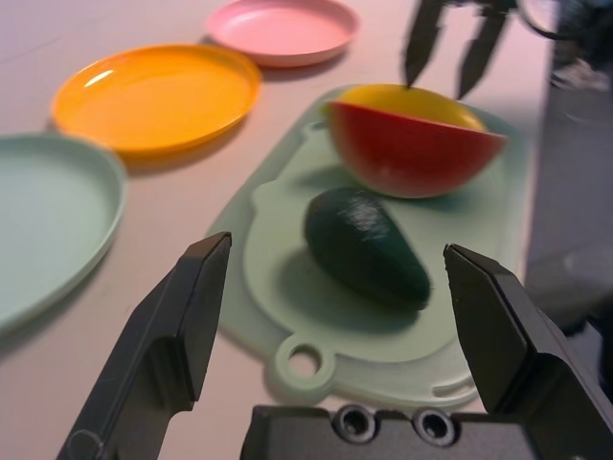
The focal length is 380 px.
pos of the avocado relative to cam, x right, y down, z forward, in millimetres (25, 4, 195)
